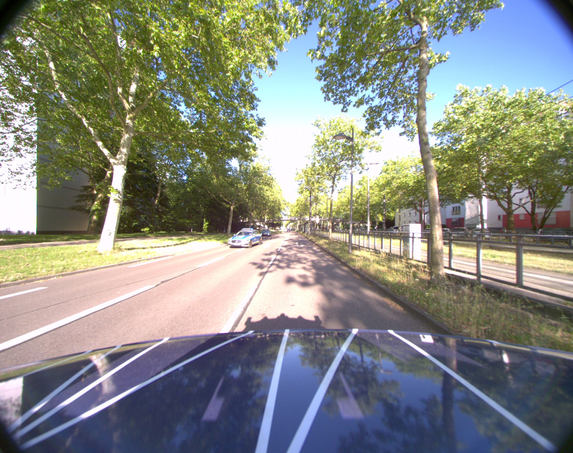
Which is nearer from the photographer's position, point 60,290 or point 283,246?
point 60,290

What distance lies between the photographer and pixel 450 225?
50.1 meters

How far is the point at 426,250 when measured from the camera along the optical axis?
1310 centimetres

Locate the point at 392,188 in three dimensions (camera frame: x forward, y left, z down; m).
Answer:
(29.59, -15.43, -5.86)

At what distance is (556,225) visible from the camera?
102ft

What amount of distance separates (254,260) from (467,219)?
49103 mm

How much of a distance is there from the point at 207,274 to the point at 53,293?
161 inches

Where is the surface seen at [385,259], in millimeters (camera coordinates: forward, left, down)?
(7760, -3779, 1192)

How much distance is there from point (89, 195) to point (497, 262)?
1519 inches

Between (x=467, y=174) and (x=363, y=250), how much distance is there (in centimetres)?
1734

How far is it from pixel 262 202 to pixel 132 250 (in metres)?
28.4

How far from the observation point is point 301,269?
27.0ft

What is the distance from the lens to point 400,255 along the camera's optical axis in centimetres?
670

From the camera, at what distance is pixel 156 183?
28564 millimetres

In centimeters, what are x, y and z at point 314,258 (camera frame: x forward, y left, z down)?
(1090, -144, 161)

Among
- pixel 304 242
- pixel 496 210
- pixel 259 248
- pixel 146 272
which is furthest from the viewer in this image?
pixel 496 210

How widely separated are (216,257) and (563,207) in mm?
49855

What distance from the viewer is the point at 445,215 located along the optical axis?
5112 cm

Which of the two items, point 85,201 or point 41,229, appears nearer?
point 41,229

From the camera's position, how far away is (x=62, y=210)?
83.8 ft

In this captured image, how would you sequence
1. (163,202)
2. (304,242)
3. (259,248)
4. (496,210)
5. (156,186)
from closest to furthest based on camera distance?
(259,248) < (304,242) < (156,186) < (163,202) < (496,210)

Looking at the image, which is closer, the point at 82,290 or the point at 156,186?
the point at 82,290

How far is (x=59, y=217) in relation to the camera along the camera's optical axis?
2527cm
